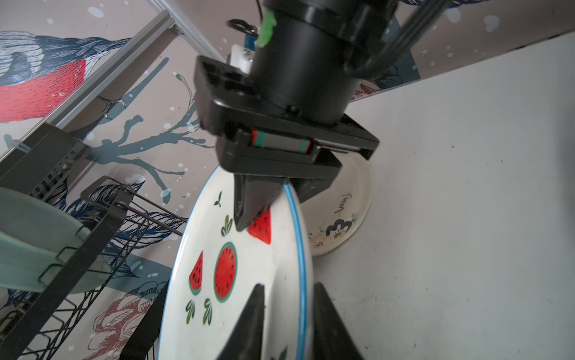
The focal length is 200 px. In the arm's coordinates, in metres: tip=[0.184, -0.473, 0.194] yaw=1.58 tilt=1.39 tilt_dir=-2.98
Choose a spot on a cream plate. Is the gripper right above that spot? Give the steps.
Cream plate: pixel (226, 260)
Where the gripper would land: (284, 292)
Offset right in the picture ≈ -0.074 m
Offset up in the picture ≈ 0.048 m
Picture right, in the arm's axes = (cos(yaw), sin(yaw)) = (cos(1.58), sin(1.58)) = (-0.009, 1.000)
Picture up, in the arm's axes = (-sin(yaw), cos(yaw)) = (-1.000, -0.009)
Move = offset right × picture right + offset up × picture up = -0.074 × (-0.009, 1.000) + 0.048 × (-1.000, -0.009) = (-0.047, -0.074) m
Goal = tip + move = (0.184, -0.473) + (-0.047, -0.074) = (0.137, -0.547) m
Length of the move = √((-0.047)² + (-0.074)²) = 0.088 m
Lined up (within 0.02 m)? 0.088 ≥ 0.02, so no
